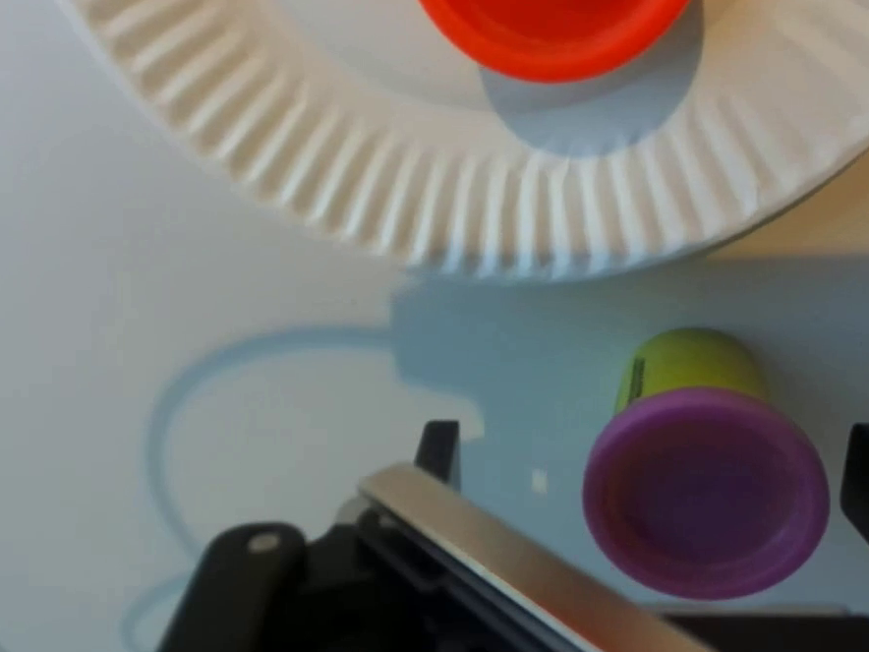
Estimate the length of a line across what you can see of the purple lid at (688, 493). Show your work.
Real size: about 5.1 cm
Endpoints: (583, 493), (828, 493)
Size in pixels = 828 - 583 = 245 px
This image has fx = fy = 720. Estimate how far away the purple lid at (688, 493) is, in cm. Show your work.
Depth = focal length * real size / size in pixels = 720 * 5.1 / 245 = 15.0 cm
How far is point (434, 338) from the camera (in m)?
0.210
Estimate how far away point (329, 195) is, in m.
0.177
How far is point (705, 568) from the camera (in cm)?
16.3
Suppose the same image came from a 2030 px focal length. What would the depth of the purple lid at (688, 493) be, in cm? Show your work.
Depth = focal length * real size / size in pixels = 2030 * 5.1 / 245 = 42.3 cm
